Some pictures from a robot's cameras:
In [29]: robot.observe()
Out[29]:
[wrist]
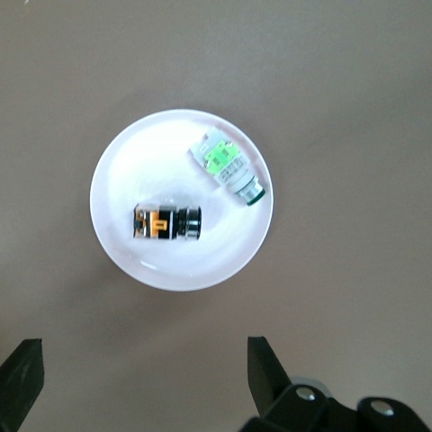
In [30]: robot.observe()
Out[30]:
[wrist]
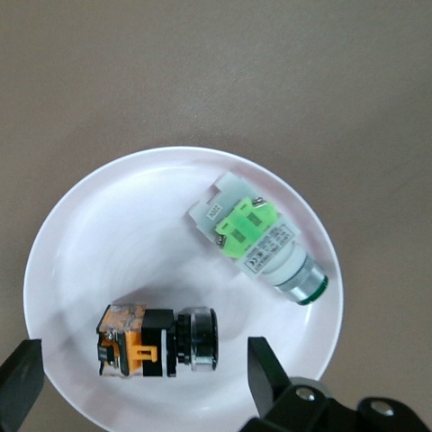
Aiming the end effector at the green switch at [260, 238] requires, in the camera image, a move up.
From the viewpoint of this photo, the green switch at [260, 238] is 18.1 cm away.
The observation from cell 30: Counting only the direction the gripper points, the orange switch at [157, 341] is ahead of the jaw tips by 2.3 cm.
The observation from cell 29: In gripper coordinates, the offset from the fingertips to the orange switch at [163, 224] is 0.8 cm to the right, 3.2 cm up and 17.8 cm forward.
